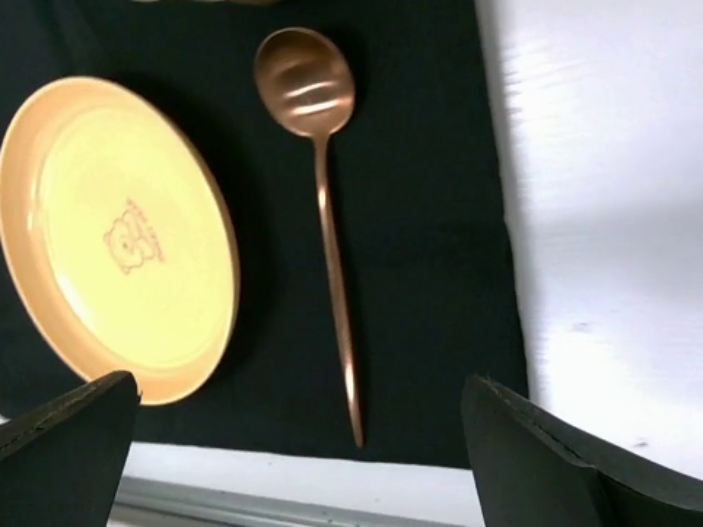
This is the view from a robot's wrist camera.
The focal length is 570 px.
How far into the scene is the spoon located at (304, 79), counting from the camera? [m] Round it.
Around 0.26 m.
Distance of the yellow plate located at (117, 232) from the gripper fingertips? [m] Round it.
The gap is 0.26 m.
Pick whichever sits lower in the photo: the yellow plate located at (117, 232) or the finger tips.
The finger tips are lower in the photo.
